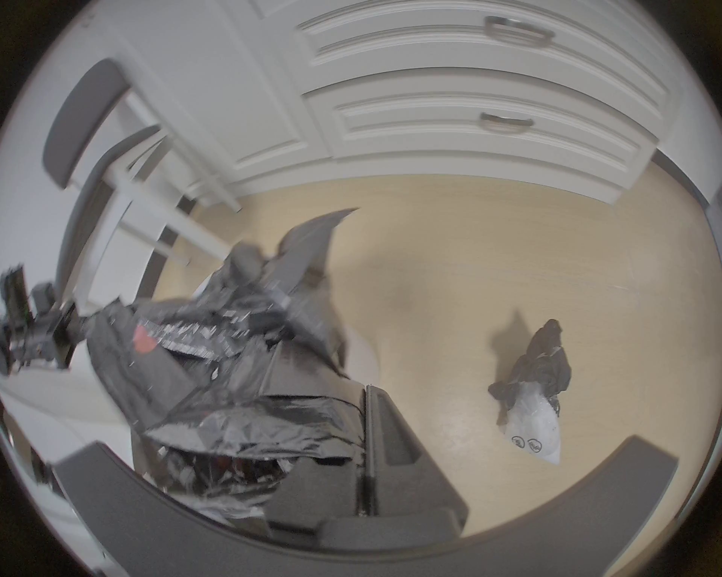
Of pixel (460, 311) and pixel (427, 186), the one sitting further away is pixel (427, 186).
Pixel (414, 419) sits 28.4 centimeters from the camera.
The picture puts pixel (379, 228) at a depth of 43.1 centimeters.
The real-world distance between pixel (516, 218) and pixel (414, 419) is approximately 45.2 centimeters.
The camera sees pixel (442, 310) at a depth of 33.3 centimeters.
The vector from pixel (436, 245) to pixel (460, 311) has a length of 14.2 centimeters.
